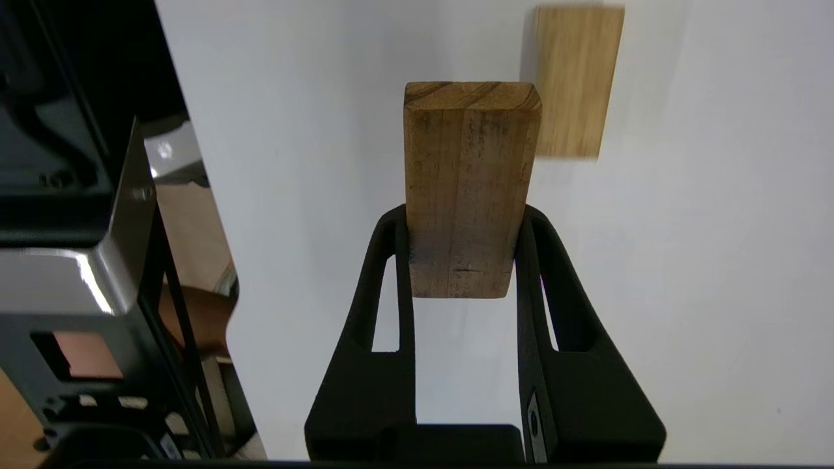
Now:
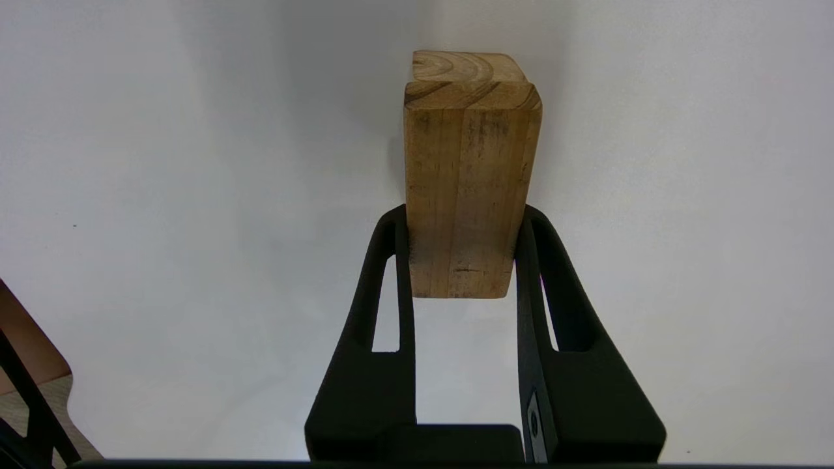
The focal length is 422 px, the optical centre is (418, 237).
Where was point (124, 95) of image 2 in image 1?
[314, 65]
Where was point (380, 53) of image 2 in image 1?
[498, 25]
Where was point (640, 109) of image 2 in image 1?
[706, 62]
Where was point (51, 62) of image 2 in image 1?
[273, 44]
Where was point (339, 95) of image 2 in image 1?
[465, 60]
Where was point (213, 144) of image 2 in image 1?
[369, 102]
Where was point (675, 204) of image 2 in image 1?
[746, 149]
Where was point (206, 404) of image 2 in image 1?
[327, 345]
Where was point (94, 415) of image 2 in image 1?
[239, 350]
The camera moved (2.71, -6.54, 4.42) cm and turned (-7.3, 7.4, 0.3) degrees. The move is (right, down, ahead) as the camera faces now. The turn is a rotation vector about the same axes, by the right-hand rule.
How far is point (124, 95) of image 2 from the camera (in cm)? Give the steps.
Match in image 1: (314, 65)
Lens distortion: small
With the camera's turn undone = (314, 65) rotated by (7.3, -7.4, -0.3) degrees = (244, -10)
Disparity in x = 244 - 124 = 120 px
Pixels from centre = 244 - 418 = -174 px
Depth = (focal length × move right - pixels from centre × move ahead) / disparity = (422 × 2.71 - (-174) × 4.42) / 120 = (1143.62 - (-769.08)) / 120 = 1912.7 / 120 = 15.9 cm
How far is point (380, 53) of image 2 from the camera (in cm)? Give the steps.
Match in image 1: (498, 25)
Lens distortion: small
With the camera's turn undone = (498, 25) rotated by (7.3, -7.4, -0.3) degrees = (445, -43)
Disparity in y = -43 - 53 = -96 px
Pixels from centre = -43 - 237 = -280 px
Depth = (focal length × move down - pixels from centre × move ahead) / disparity = (422 × (-6.54) - (-280) × 4.42) / (-96) = (-2759.88 - (-1237.6)) / (-96) = -1522.28 / (-96) = 15.9 cm
